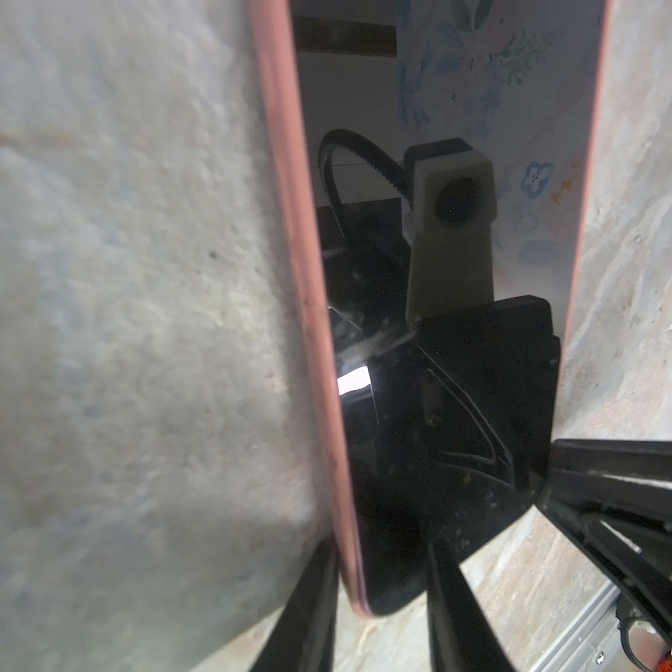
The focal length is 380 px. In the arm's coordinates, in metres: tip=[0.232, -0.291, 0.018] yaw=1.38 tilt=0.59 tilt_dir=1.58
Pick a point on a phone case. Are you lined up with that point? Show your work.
Phone case: at (302, 244)
Going straight down, the gripper lands at: (378, 561)
Error right in the image ≈ -0.013 m
Error up in the image ≈ 0.073 m
Image right, in the arm's axes = (cos(yaw), sin(yaw)) = (cos(1.38), sin(1.38)) = (0.190, 0.982)
Image up, in the arm's axes = (-sin(yaw), cos(yaw)) = (-0.982, 0.190)
Move = error right × image right + error up × image up = -0.013 × (0.190, 0.982) + 0.073 × (-0.982, 0.190) = (-0.074, 0.001) m
Target = tip + move = (0.232, -0.291) + (-0.074, 0.001) = (0.158, -0.290) m
Length of the move = √((-0.074)² + 0.001²) = 0.074 m
Lined up (within 0.02 m)? 0.074 ≥ 0.02, so no
